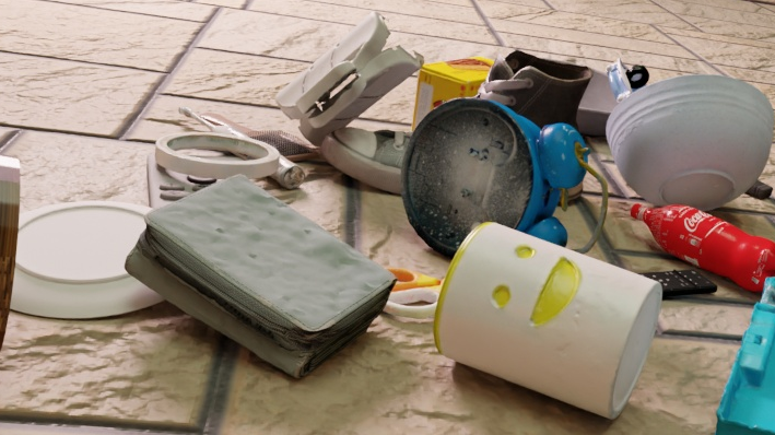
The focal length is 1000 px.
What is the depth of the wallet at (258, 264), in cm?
58.1
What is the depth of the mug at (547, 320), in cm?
56.5
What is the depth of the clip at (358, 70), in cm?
88.2
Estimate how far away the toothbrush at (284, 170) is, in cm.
86.3
